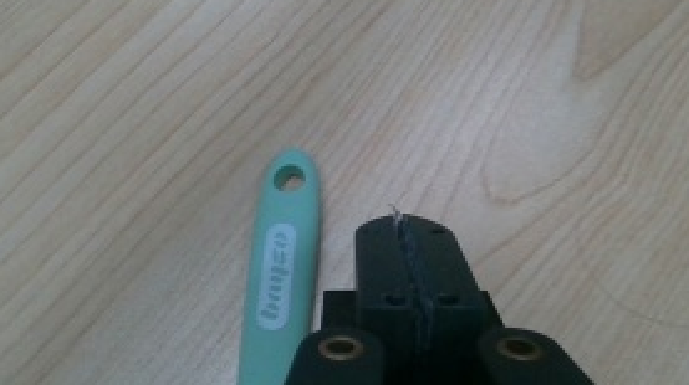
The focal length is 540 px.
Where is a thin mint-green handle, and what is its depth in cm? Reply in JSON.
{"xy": [287, 237], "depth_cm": 12.3}
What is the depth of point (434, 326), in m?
0.078
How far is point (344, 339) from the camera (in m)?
0.074
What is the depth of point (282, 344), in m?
0.116
